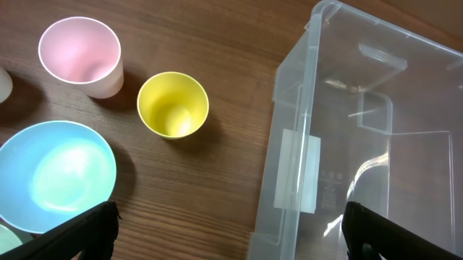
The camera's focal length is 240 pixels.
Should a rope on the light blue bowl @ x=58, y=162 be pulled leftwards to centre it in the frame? No
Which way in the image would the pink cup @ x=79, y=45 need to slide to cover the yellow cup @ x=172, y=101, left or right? Right
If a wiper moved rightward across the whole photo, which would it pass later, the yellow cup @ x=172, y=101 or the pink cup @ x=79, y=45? The yellow cup
